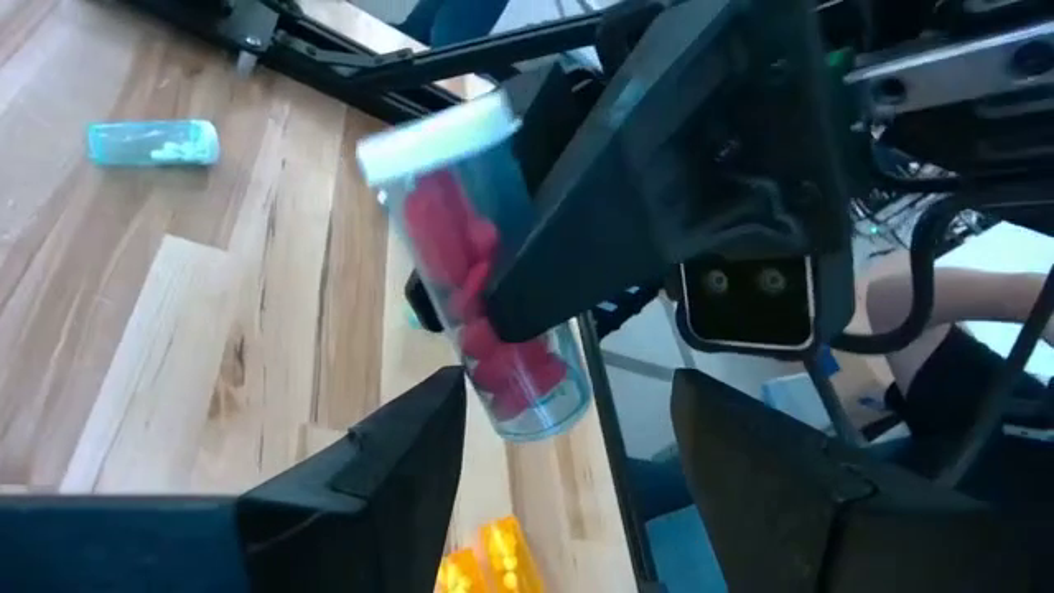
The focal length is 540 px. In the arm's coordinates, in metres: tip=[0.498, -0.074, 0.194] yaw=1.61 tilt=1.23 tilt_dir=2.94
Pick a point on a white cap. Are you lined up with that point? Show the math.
White cap: pixel (437, 140)
Where the gripper would land, going straight down: (550, 417)
Error right in the picture: about -0.046 m
Error up in the picture: about 0.026 m
Picture right, in the arm's axes = (cos(yaw), sin(yaw)) = (cos(1.61), sin(1.61)) = (-0.039, 0.999)
Picture up, in the arm's axes = (-sin(yaw), cos(yaw)) = (-0.999, -0.039)
Move = error right * picture right + error up * picture up = -0.046 * (-0.039, 0.999) + 0.026 * (-0.999, -0.039) = (-0.024, -0.047) m
Target = tip + move = (0.498, -0.074) + (-0.024, -0.047) = (0.474, -0.121) m
Length of the move = sqrt((-0.024)^2 + (-0.047)^2) = 0.053 m
Lined up (within 0.02 m)? 0.053 >= 0.02, so no
